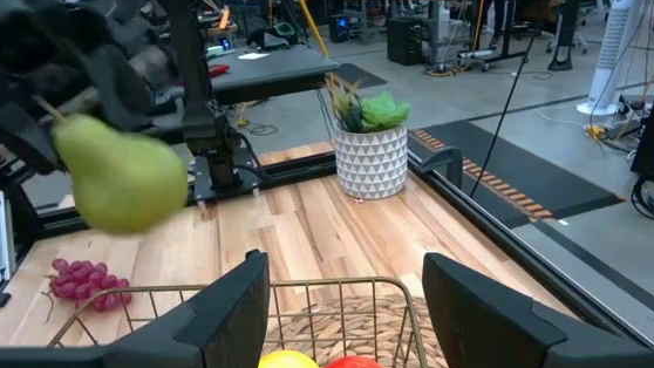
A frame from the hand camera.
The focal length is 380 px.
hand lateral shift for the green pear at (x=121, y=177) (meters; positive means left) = 0.135
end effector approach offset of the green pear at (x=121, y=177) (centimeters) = 13.3
